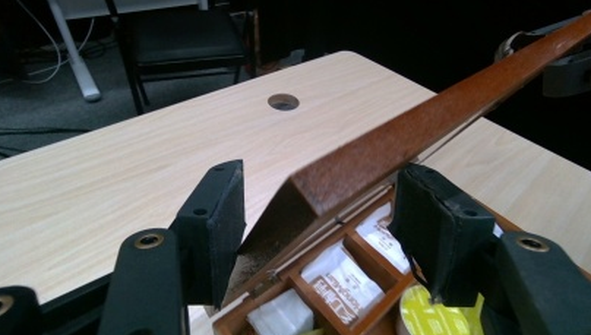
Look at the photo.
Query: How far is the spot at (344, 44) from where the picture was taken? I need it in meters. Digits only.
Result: 1.394
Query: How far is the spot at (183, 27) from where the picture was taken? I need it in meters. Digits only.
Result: 1.172
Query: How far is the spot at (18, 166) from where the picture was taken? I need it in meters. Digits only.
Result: 0.354
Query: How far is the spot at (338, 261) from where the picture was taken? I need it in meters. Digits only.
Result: 0.263
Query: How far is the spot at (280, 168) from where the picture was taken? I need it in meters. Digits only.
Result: 0.390
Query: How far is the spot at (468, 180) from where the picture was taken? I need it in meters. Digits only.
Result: 0.407
